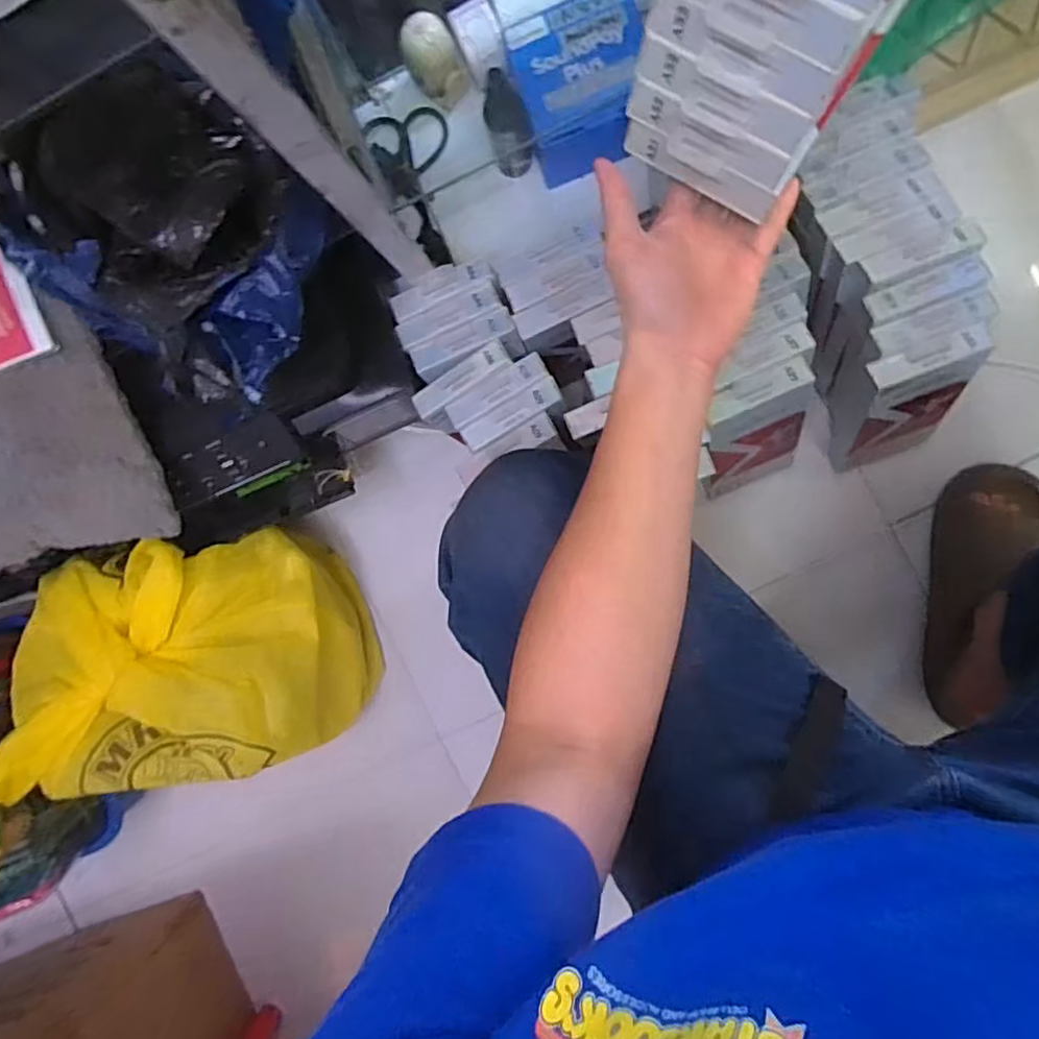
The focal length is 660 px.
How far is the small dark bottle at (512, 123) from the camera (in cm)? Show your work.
Edge pixels: (490, 68), (523, 175)
Real span ≈ 11.3 cm
Apparent span = sqrt((523 - 490)^2 + (175 - 68)^2) = 112 px
Distance = focal length * real span / apparent span = 660 * 11.3 / 112 = 66.6 cm
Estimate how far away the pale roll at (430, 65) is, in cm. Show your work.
Edge pixels: (411, 13), (456, 104)
Real span ≈ 10.5 cm
Apparent span = sqrt((456 - 411)^2 + (104 - 13)^2) = 102 px
Distance = focal length * real span / apparent span = 660 * 10.5 / 102 = 67.9 cm
